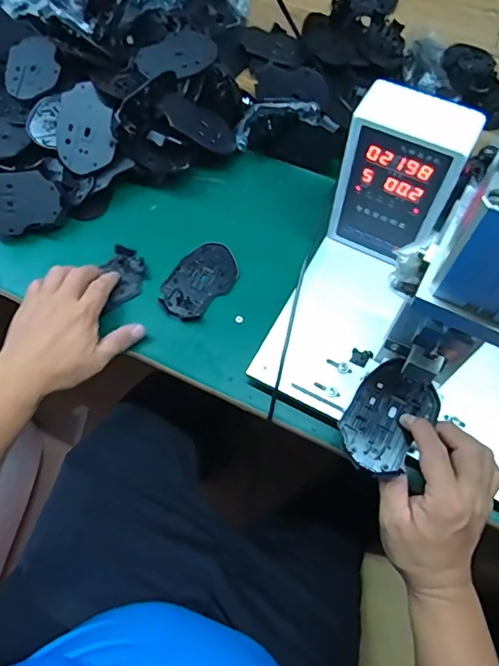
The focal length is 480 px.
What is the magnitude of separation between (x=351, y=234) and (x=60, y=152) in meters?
0.389

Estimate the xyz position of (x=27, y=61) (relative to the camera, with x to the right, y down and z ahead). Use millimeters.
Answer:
(-305, -373, 653)

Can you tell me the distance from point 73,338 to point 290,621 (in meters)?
0.443

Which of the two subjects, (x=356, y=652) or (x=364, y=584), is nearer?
(x=356, y=652)

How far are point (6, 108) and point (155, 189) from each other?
243 millimetres

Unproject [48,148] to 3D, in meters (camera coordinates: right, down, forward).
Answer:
(-0.265, -0.243, 0.627)

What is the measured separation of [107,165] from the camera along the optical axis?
631mm

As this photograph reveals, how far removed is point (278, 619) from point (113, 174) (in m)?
0.606

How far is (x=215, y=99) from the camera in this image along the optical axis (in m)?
0.657

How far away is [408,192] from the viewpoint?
1.549ft

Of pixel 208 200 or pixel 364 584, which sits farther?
pixel 364 584

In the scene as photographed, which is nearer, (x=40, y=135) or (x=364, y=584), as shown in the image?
(x=40, y=135)

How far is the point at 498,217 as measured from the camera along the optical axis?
0.213 m

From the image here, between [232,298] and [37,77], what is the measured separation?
16.20 inches

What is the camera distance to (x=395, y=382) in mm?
460

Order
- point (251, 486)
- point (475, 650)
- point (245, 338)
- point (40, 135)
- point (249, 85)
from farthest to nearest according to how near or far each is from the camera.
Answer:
point (251, 486) → point (249, 85) → point (40, 135) → point (245, 338) → point (475, 650)

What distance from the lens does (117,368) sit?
1296 mm

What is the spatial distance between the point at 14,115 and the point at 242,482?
0.811m

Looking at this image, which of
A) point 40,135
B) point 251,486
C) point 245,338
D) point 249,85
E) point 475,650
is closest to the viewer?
point 475,650

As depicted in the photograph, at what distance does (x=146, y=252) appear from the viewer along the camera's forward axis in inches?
24.06

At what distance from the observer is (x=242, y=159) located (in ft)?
2.262

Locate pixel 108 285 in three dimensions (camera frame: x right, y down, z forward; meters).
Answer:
(-0.164, -0.055, 0.554)

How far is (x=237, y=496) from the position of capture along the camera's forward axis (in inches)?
41.57
